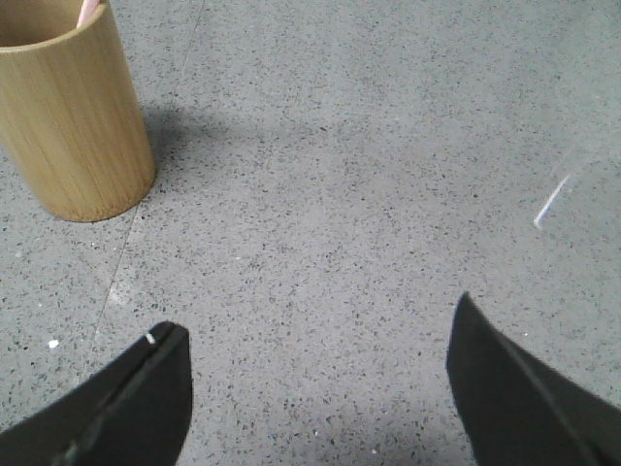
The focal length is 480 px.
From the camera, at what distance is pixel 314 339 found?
28.0 cm

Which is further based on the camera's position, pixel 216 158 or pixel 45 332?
pixel 216 158

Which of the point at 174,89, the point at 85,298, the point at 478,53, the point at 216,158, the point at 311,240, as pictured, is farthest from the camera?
the point at 478,53

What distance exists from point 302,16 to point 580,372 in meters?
0.381

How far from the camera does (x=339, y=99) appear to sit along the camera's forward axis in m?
0.404

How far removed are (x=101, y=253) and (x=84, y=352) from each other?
6.4 centimetres

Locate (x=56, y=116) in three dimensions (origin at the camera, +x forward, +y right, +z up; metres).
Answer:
(0.243, -0.126, 0.053)

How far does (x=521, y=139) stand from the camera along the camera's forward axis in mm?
389

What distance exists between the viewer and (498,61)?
1.469ft

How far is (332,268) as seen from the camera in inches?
12.13

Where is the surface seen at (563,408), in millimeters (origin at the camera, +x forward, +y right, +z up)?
(73, 39, -28)

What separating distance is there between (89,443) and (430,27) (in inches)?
19.09

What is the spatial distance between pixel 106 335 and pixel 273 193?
14.1 cm

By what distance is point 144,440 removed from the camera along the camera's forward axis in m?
0.089

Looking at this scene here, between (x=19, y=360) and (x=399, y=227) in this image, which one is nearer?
(x=19, y=360)

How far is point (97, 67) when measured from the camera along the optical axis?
0.243m

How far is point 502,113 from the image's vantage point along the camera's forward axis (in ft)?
1.332
